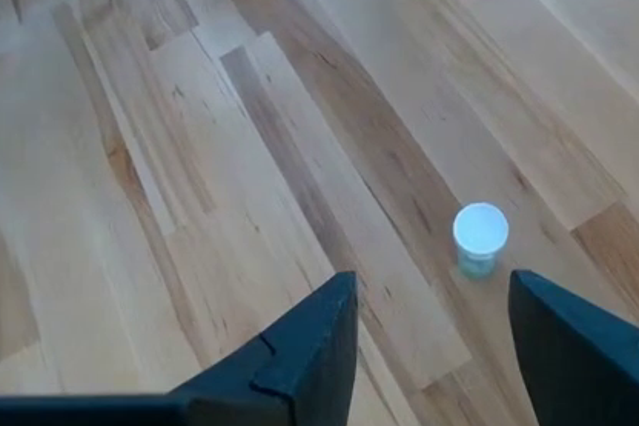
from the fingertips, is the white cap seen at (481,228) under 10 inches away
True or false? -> true
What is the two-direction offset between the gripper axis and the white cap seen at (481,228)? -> right 1.3 inches and down 1.6 inches
